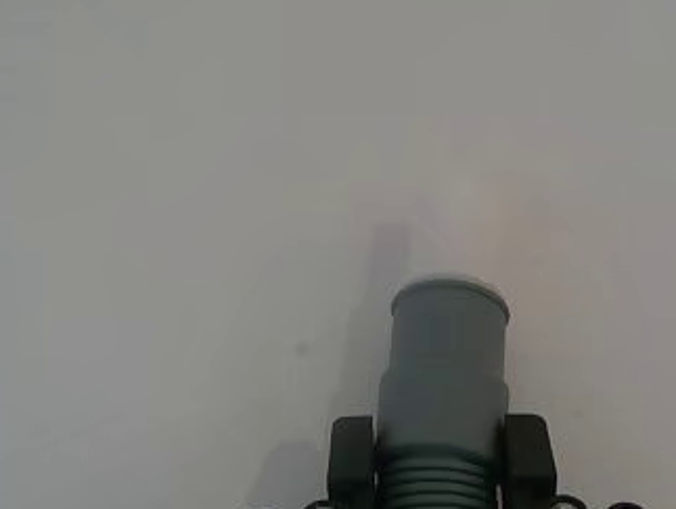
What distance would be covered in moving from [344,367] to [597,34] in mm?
132

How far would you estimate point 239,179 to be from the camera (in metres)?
0.24

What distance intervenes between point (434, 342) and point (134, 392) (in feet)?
0.27

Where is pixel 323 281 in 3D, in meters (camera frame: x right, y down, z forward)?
(-0.004, 0.007, 0.219)

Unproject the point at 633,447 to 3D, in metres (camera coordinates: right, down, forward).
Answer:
(0.064, 0.042, 0.172)

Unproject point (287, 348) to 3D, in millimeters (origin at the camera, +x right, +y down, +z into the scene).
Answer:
(-12, 24, 208)

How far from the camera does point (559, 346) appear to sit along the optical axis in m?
0.19

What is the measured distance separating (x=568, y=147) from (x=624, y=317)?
52 millimetres

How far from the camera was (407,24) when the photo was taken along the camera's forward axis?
27.0cm

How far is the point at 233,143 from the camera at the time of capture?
0.812ft

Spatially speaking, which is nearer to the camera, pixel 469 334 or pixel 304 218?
pixel 469 334

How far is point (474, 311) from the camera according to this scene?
17.1 centimetres

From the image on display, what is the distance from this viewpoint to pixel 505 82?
24.7cm

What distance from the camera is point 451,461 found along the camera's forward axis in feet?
0.50

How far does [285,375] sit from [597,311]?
78 millimetres

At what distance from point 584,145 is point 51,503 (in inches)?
6.33

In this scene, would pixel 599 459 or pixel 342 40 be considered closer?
pixel 599 459

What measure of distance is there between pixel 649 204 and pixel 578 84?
45mm

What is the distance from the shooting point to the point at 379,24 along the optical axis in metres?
0.27

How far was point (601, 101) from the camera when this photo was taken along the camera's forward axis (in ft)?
0.75

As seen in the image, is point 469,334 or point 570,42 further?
point 570,42
